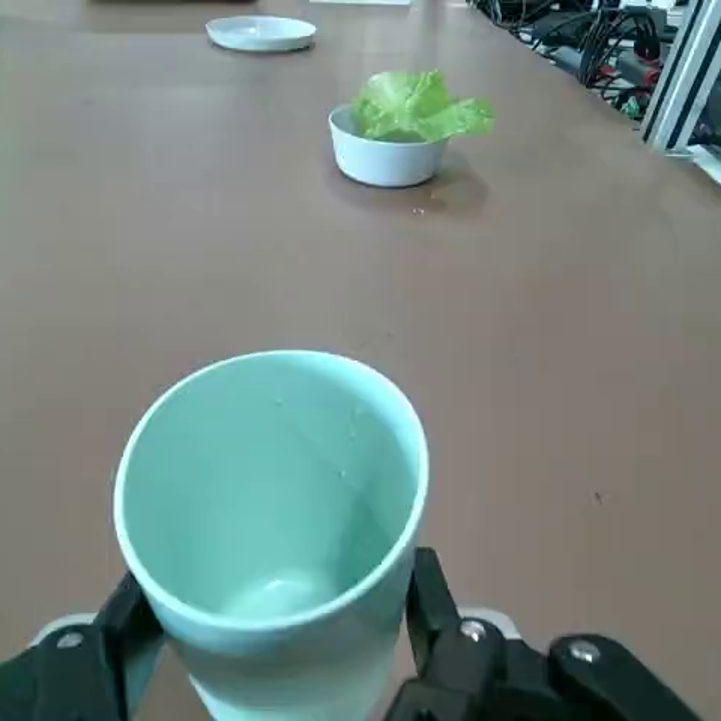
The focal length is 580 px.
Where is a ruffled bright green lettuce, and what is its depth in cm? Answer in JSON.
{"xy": [400, 105], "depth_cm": 56.5}
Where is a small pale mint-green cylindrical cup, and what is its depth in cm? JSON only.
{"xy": [272, 484], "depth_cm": 16.1}
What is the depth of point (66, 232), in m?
0.464
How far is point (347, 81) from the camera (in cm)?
81.5
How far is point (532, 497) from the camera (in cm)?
28.5
